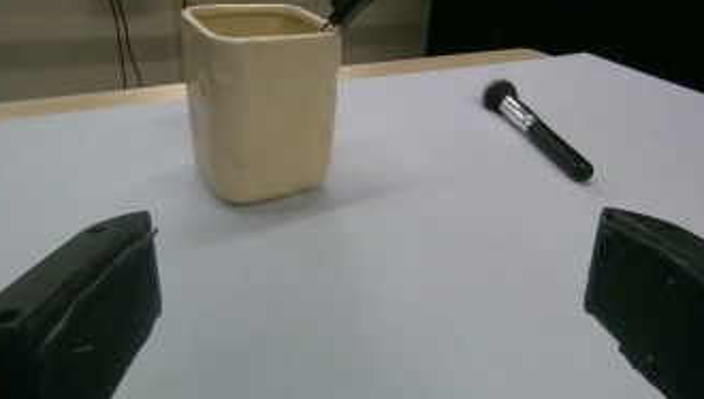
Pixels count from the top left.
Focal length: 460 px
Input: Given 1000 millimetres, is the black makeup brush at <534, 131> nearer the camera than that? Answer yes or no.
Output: Yes.
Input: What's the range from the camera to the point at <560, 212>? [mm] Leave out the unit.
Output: 333
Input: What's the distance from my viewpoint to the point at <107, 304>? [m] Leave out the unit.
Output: 0.070
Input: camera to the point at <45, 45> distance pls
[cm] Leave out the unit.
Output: 121.2
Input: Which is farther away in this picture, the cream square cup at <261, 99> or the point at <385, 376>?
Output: cream square cup at <261, 99>
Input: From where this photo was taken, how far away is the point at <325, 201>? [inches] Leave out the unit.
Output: 12.3
